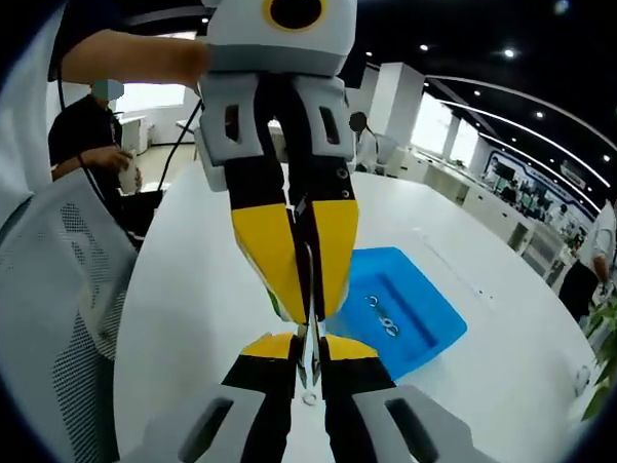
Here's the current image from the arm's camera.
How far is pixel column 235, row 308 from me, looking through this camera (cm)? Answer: Roughly 22.8 centimetres.
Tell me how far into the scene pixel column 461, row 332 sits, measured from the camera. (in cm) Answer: Roughly 18.6 centimetres.
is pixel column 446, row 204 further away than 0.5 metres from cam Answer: Yes.
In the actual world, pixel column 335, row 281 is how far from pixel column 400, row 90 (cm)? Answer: Roughly 463.1 centimetres.
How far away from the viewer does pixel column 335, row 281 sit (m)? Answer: Roughly 0.084 metres.
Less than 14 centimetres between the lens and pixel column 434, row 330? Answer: No.
